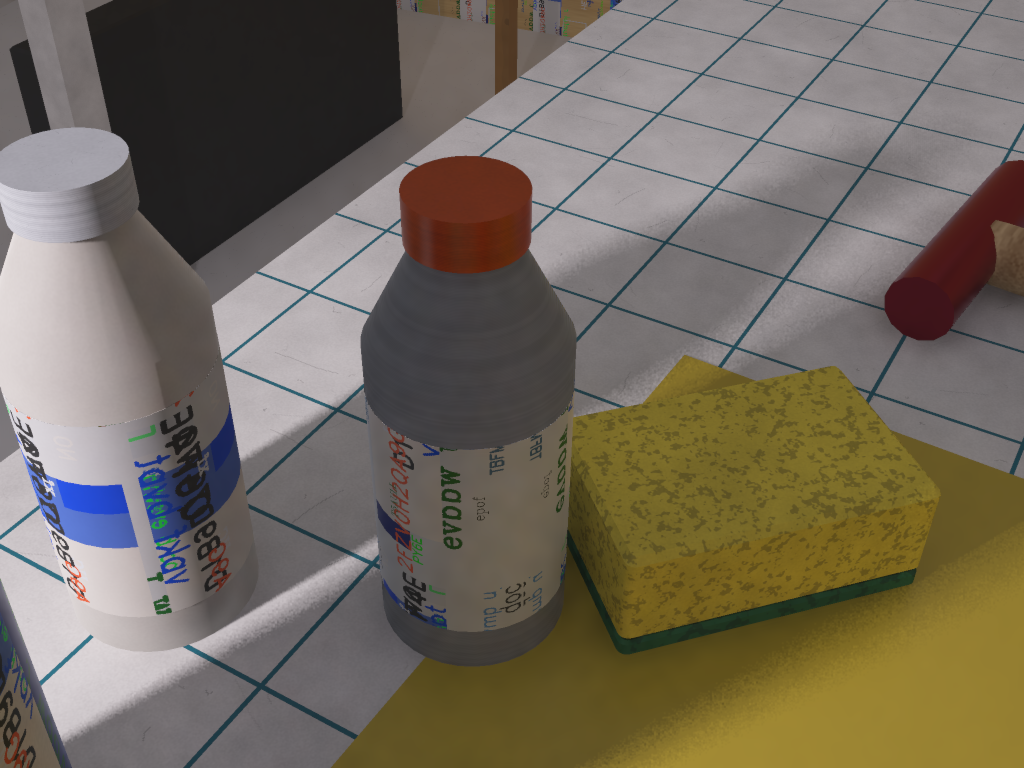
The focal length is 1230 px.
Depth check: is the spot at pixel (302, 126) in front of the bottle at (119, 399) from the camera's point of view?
no
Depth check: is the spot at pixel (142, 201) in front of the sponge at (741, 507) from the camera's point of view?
no
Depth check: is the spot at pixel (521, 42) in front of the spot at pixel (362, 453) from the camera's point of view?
no
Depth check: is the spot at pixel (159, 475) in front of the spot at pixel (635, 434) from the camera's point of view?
yes
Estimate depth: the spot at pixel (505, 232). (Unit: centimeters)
27.0 cm
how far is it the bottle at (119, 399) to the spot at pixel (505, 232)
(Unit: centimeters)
10.0 cm
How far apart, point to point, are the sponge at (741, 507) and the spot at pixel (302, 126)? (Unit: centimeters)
201.5 cm
